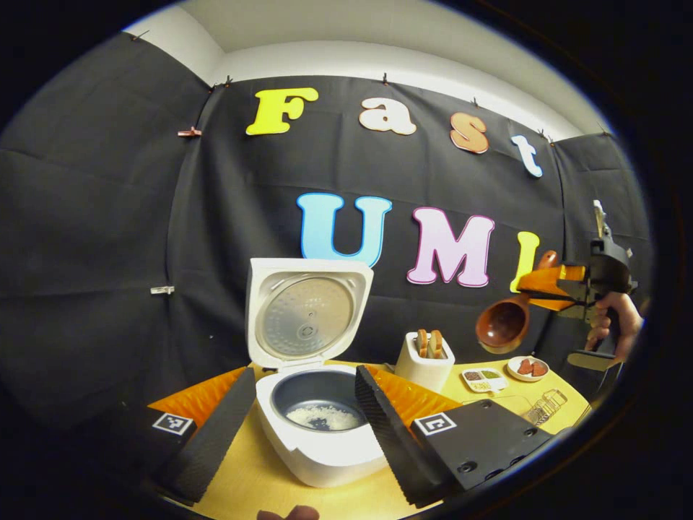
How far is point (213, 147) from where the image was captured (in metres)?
0.74

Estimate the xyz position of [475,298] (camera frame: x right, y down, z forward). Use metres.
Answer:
(0.528, 0.168, 0.819)

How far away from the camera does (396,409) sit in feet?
0.29

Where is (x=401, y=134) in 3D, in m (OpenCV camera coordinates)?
(0.254, -0.577, 0.807)

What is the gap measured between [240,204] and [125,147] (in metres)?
0.52

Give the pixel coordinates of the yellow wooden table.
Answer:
(250, 483)

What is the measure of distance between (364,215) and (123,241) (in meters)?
0.85

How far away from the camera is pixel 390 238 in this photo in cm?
81.2

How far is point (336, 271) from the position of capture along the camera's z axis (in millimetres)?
412

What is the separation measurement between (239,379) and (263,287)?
0.814ft

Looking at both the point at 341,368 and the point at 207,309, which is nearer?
the point at 341,368

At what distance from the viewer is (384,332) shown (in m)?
0.82

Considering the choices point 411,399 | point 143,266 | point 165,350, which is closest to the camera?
point 411,399

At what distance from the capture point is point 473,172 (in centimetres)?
80.0

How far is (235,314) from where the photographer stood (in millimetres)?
796

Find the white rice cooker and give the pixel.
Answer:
[320,454]

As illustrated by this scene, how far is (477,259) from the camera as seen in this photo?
0.81 m

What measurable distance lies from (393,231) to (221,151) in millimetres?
780

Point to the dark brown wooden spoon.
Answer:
[503,325]

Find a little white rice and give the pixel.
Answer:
(321, 417)
